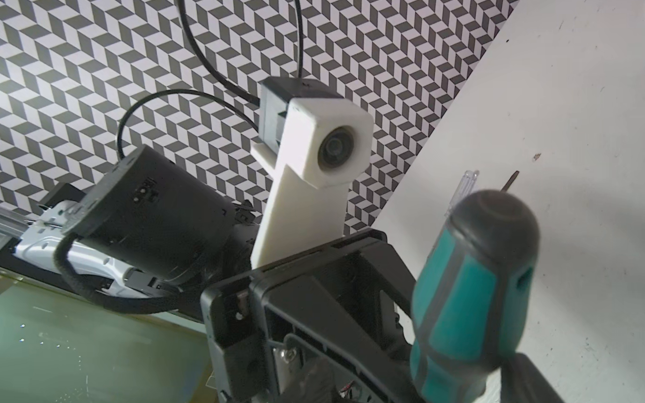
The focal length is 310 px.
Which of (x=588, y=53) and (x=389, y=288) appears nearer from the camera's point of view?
(x=389, y=288)

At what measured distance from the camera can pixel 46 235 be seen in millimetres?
326

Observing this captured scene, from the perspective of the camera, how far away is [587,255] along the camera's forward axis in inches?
8.59

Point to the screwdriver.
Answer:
[472,291]

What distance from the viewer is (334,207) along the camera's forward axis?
173mm

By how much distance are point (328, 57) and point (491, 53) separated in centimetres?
30.2

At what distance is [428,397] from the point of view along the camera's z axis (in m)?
0.100

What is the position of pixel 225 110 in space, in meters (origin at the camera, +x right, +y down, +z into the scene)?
(-0.168, -0.156, 0.616)

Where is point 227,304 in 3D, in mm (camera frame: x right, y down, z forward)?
(-41, 44, 159)

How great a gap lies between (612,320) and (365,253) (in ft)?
0.612

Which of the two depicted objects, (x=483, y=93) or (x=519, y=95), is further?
(x=483, y=93)

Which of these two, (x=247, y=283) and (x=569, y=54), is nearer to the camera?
(x=247, y=283)

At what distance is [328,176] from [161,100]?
0.560 meters

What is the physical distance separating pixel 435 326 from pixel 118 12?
0.654 meters

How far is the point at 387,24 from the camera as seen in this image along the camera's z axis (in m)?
0.566

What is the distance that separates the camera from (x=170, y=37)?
22.21 inches

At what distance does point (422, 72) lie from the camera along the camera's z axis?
597 millimetres

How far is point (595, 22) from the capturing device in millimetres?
317
